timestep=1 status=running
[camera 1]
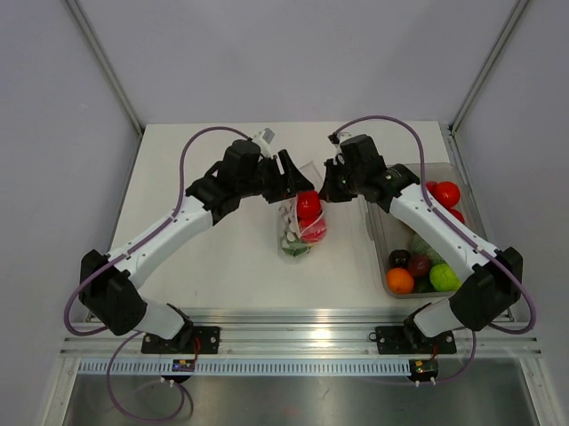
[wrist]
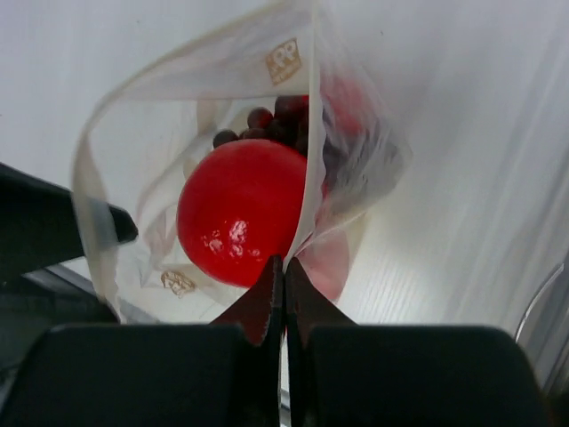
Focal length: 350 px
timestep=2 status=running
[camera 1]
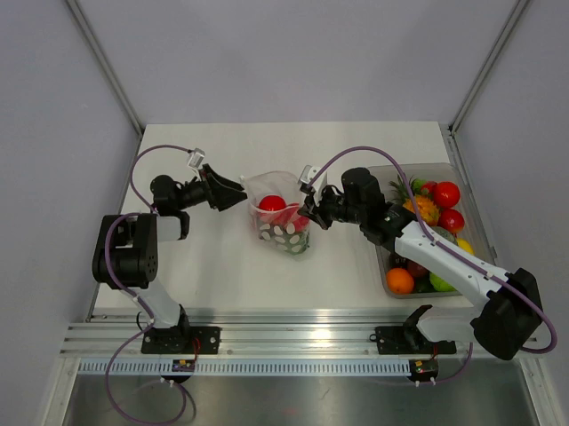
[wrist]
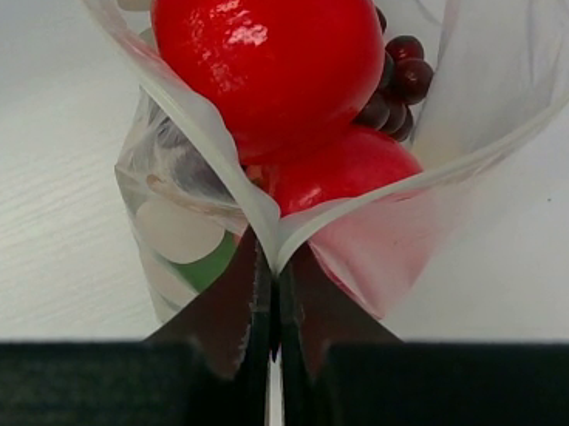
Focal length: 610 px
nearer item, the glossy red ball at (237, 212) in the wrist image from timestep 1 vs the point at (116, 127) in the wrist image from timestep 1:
the glossy red ball at (237, 212) in the wrist image from timestep 1
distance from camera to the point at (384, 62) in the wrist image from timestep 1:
316 mm
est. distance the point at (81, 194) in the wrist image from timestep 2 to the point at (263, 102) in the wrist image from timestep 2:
216 mm
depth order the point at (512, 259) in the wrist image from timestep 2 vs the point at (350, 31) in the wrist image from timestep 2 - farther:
the point at (512, 259) in the wrist image from timestep 2
